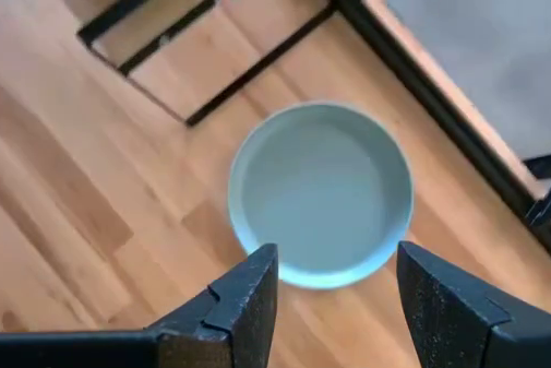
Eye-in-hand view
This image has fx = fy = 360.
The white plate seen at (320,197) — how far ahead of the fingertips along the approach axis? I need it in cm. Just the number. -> 25.6
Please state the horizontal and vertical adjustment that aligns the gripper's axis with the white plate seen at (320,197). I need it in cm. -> 0.3 to the right, 7.6 down
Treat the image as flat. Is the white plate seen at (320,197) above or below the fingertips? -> above
